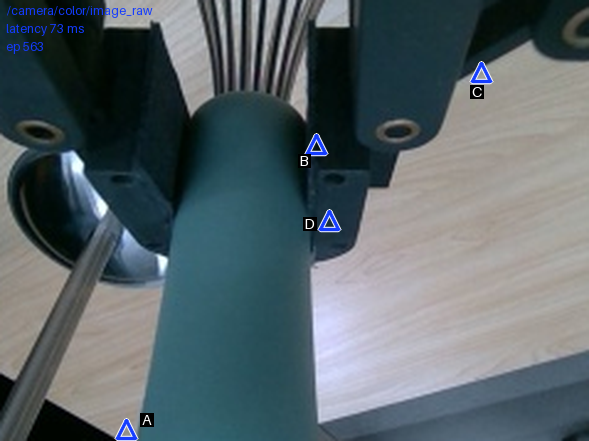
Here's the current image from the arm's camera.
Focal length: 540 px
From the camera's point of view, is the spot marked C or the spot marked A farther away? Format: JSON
{"estimate": "spot marked A"}
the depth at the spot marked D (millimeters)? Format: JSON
{"estimate_mm": 89}
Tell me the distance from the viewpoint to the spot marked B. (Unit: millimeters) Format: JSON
{"estimate_mm": 76}
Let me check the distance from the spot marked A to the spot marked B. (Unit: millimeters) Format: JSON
{"estimate_mm": 639}
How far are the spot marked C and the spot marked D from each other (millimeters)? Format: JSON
{"estimate_mm": 254}
